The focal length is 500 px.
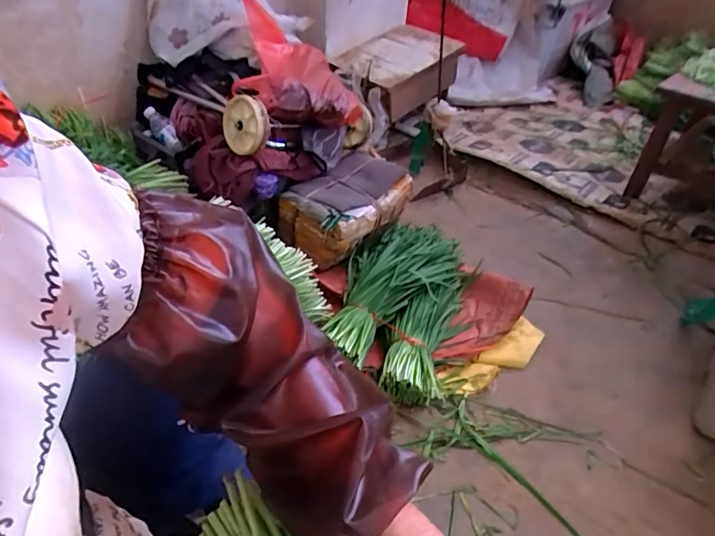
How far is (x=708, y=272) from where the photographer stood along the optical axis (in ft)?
4.905

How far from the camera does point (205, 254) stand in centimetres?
28.1

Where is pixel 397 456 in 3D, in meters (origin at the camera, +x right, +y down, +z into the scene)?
(0.023, 0.114, 0.301)

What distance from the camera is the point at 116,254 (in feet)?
0.750

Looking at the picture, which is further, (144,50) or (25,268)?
(144,50)

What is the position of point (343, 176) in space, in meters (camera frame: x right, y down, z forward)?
(-0.040, -0.255, 1.377)

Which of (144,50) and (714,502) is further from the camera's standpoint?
(144,50)

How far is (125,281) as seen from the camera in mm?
233

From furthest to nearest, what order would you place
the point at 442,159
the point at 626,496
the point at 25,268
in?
the point at 442,159
the point at 626,496
the point at 25,268

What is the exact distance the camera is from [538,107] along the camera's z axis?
2.393m

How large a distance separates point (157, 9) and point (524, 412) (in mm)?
1272

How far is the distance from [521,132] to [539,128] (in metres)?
0.082

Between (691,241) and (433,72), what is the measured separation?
3.348ft

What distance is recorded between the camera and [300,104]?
3.891 feet

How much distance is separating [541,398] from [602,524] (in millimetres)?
276

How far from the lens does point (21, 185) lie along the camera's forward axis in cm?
16.7

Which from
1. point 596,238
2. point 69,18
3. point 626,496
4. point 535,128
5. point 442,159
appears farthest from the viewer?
point 535,128

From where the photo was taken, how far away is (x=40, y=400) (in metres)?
0.167

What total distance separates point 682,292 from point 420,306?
2.881 feet

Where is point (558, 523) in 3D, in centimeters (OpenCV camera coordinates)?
(34.7, 44.4, 88.5)

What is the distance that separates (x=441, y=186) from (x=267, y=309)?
1.511m

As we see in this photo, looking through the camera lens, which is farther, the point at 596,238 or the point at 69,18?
the point at 596,238

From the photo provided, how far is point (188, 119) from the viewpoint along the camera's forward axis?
3.925 ft
